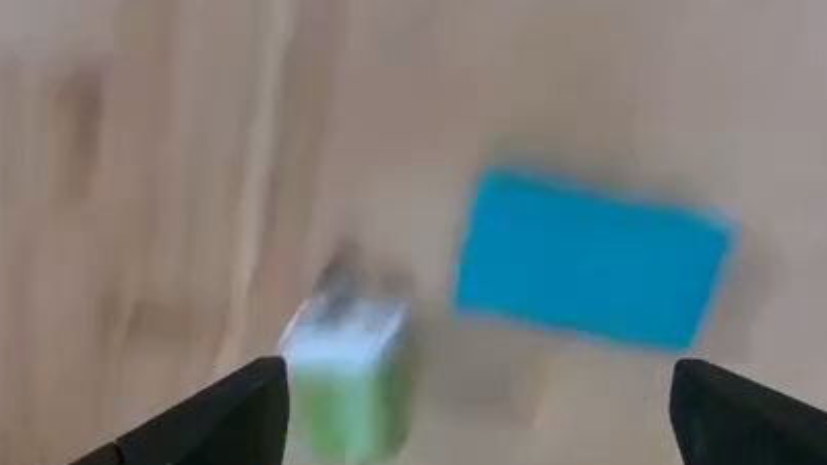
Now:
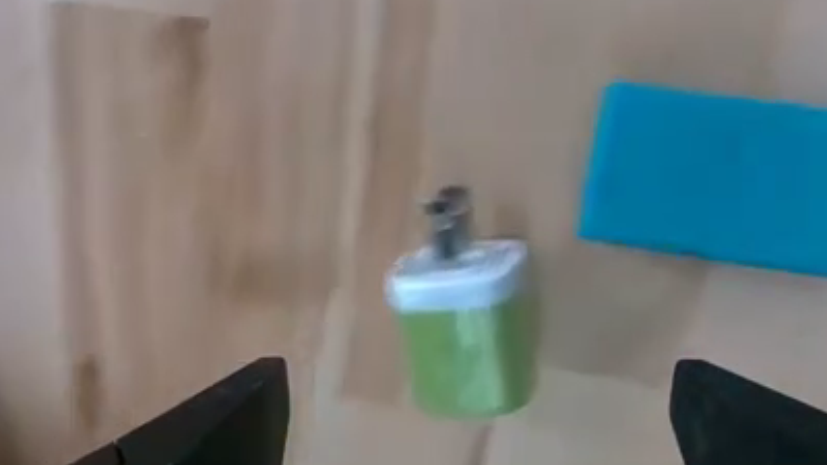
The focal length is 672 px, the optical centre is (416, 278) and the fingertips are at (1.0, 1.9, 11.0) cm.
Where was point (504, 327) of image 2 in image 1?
[388, 381]
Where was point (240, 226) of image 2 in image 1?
[135, 273]
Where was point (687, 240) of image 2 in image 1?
[546, 311]
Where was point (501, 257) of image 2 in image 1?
[386, 318]
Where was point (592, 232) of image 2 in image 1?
[467, 301]
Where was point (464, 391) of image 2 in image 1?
[352, 438]
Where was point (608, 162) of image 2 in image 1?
[479, 248]
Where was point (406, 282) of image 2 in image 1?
[304, 337]
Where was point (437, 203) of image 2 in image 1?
[330, 266]
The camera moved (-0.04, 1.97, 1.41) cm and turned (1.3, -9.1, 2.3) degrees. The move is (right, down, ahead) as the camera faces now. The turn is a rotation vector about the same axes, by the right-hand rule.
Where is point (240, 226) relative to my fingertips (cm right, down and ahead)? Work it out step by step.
Match in image 1: (135, 273)
Lens distortion: small
Without the rotation = (135, 273) rotated by (-1.3, 9.1, -2.3) degrees = (254, 297)
Shift in y = 297 - 226 = 71 px
Pixels from centre = 297 - 278 = 19 px
Depth = (focal length * move down - pixels from centre * move ahead) / shift = (672 * 1.97 - 19 * 1.41) / 71 = (1323.84 - 26.79) / 71 = 1297.05 / 71 = 18.3 cm
Right of the camera = (x - centre x) * depth / focal length = (240 - 416) * 18.3 / 672 = -4.8 cm
Down from the camera = (y - centre y) * depth / focal length = (226 - 278) * 18.3 / 672 = -1.4 cm
Offset = (right, down, depth) - fingertips = (-4.8, -1.4, 18.3) - (1.0, 1.9, 11.0) = (-5.8, -3.3, 7.3) cm
Is that point where the fingertips would close? no
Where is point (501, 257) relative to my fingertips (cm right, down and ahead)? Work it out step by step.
Match in image 1: (386, 318)
Lens distortion: small
Without the rotation = (386, 318) rotated by (-1.3, 9.1, -2.3) degrees = (495, 333)
Shift in y = 333 - 257 = 76 px
Pixels from centre = 333 - 278 = 55 px
Depth = (focal length * move down - pixels from centre * move ahead) / shift = (672 * 1.97 - 55 * 1.41) / 76 = (1323.84 - 77.55) / 76 = 1246.29 / 76 = 16.4 cm
Right of the camera = (x - centre x) * depth / focal length = (501 - 416) * 16.4 / 672 = 2.1 cm
Down from the camera = (y - centre y) * depth / focal length = (257 - 278) * 16.4 / 672 = -0.5 cm
Offset = (right, down, depth) - fingertips = (2.1, -0.5, 16.4) - (1.0, 1.9, 11.0) = (1.1, -2.4, 5.4) cm
Is that point where the fingertips would close? no
